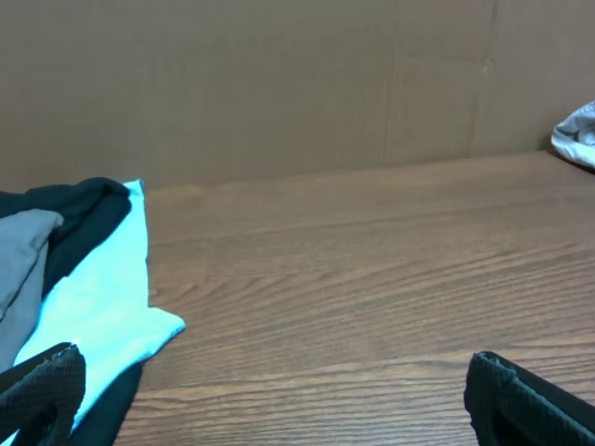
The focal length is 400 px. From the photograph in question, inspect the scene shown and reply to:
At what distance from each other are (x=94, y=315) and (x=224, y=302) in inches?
4.53

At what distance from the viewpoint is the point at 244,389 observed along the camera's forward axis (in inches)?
11.42

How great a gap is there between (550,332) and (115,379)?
34.0 centimetres

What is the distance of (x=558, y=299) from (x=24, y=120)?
0.656 metres

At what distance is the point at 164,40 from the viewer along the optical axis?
502 millimetres

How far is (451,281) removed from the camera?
0.390 metres

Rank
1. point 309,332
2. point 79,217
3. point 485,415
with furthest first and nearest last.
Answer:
1. point 79,217
2. point 309,332
3. point 485,415

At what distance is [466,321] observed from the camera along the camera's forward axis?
1.132 feet

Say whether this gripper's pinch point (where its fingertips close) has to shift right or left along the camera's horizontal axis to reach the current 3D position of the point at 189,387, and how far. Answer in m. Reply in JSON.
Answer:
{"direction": "left", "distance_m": 0.075}

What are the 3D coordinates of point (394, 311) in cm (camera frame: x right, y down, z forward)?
(8.5, 7.8, 35.8)

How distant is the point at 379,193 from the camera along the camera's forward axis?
0.563 meters

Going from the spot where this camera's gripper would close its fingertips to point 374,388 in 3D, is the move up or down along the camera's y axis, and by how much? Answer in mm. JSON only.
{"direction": "down", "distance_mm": 84}

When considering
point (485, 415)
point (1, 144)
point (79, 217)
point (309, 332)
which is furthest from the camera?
point (1, 144)

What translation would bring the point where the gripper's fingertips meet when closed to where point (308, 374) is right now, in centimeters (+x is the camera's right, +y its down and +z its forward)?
(1.3, 8.0, 20.6)

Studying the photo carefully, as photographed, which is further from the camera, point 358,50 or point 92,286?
point 358,50

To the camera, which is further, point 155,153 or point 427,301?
point 155,153

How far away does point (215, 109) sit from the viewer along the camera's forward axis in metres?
0.560

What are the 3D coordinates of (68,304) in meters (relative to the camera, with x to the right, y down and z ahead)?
(-0.212, 0.075, 0.360)

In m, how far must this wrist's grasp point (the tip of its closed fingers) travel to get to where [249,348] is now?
0.241

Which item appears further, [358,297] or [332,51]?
[332,51]

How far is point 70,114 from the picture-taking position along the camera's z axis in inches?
20.90

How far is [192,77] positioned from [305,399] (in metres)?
0.431

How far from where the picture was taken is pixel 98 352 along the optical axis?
303mm

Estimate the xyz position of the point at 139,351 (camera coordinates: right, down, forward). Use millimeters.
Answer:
(-125, 101, 310)

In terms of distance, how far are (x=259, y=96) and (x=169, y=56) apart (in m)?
0.129

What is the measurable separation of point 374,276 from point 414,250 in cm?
6.6

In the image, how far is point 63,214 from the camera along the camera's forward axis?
1.563ft
